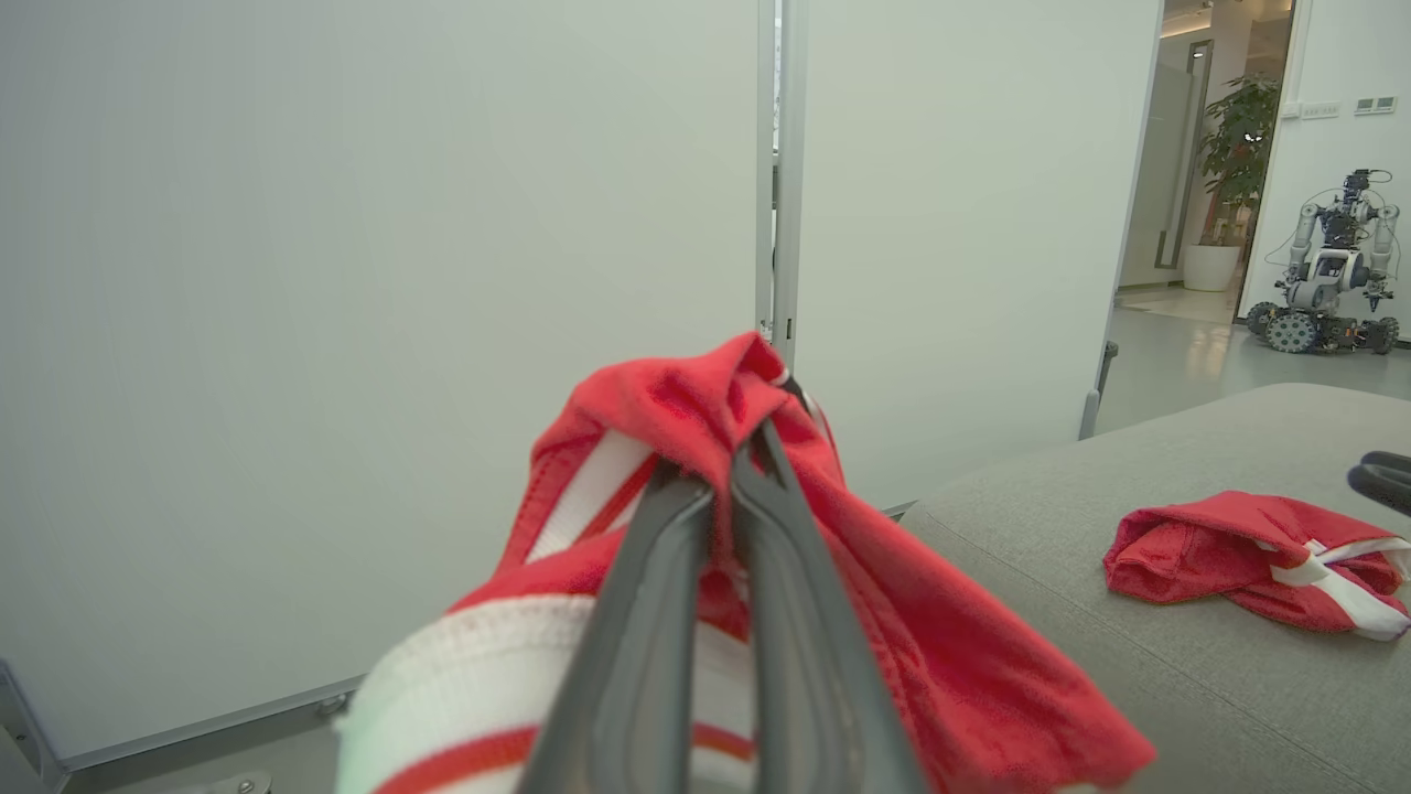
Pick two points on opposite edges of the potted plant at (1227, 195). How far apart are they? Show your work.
True size ≈ 151.8 cm
Opposite edges: (1211, 290), (1248, 75)
Size in the image = √((1248 - 1211)² + (290 - 75)²) = 218 px
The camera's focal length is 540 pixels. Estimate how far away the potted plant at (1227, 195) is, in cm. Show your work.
Depth = focal length × true size / size in the image = 540 × 151.8 / 218 = 376.0 cm
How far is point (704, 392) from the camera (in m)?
0.081
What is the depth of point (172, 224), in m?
0.505
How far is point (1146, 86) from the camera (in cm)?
117.8
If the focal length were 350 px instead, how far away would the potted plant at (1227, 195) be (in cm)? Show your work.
Depth = focal length × true size / size in the image = 350 × 151.8 / 218 = 243.7 cm
